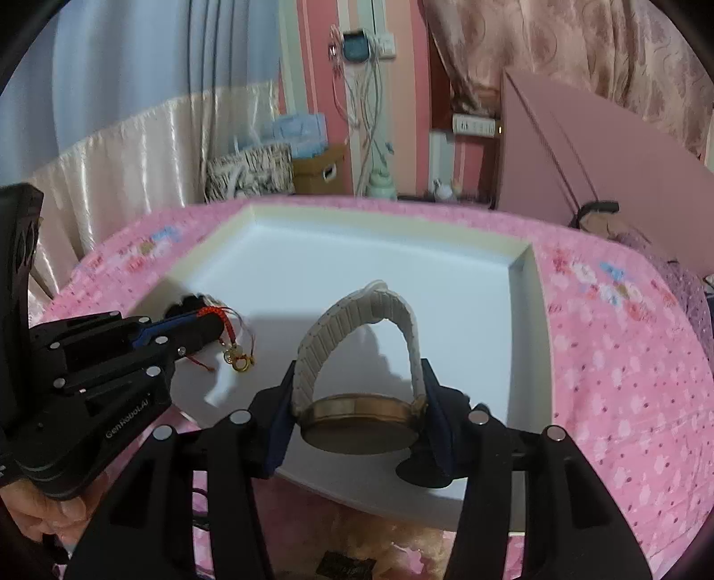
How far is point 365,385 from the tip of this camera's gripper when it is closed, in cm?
4.9

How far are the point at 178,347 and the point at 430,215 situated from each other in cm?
29.4

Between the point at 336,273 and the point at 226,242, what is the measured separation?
0.15 m

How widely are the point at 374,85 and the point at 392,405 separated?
97.6cm

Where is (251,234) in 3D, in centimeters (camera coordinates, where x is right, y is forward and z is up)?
(-13.4, 32.5, 7.4)

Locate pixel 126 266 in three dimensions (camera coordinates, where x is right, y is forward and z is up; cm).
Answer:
(-33.5, 29.4, 3.8)

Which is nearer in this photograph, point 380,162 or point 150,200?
point 150,200

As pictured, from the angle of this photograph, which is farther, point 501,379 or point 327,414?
point 501,379

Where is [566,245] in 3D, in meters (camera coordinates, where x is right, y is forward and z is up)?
(0.254, 0.260, 0.057)

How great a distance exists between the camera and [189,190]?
1.732 feet

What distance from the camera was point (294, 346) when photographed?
19.8cm

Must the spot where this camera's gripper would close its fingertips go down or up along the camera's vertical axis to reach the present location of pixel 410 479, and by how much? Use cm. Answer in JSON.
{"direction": "down", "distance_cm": 6.2}

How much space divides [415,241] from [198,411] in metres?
0.24

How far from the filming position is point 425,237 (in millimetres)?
264

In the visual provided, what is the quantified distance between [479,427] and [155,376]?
116 mm

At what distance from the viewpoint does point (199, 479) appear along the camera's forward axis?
0.408 feet

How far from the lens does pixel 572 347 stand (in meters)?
0.16

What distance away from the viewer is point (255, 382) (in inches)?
6.94

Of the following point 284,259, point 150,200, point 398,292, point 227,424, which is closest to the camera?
point 227,424

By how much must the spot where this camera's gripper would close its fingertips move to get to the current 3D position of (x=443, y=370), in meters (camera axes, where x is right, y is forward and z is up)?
(0.057, 0.046, -0.016)

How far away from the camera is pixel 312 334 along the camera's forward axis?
0.12m

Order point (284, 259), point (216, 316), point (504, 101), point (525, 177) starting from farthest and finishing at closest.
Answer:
point (525, 177) > point (504, 101) > point (284, 259) > point (216, 316)

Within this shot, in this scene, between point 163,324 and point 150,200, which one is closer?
point 163,324

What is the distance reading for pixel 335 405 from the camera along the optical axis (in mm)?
80

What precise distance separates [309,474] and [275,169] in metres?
0.68

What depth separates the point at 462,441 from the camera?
0.07 metres

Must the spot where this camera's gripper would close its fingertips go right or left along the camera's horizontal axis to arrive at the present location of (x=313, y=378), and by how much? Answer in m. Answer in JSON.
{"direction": "left", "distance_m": 0.020}
